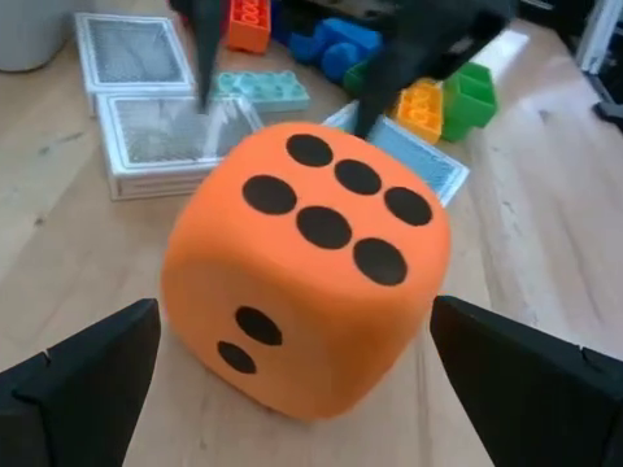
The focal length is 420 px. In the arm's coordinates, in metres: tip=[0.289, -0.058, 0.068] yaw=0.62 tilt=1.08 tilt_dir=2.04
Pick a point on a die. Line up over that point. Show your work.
Die: at (309, 265)
Where the gripper would land: (292, 311)
Error right in the picture ≈ 0.002 m
Error up in the picture ≈ 0.007 m
Picture right, in the arm's axes = (cos(yaw), sin(yaw)) = (cos(0.62), sin(0.62)) = (0.814, 0.581)
Picture up, in the arm's axes = (-sin(yaw), cos(yaw)) = (-0.581, 0.814)
Move = error right × picture right + error up × picture up = 0.002 × (0.814, 0.581) + 0.007 × (-0.581, 0.814) = (-0.002, 0.007) m
Goal = tip + move = (0.289, -0.058) + (-0.002, 0.007) = (0.287, -0.051) m
Length of the move = √((-0.002)² + 0.007²) = 0.007 m
Already lined up (within 0.02 m)? 0.007 < 0.02, so yes
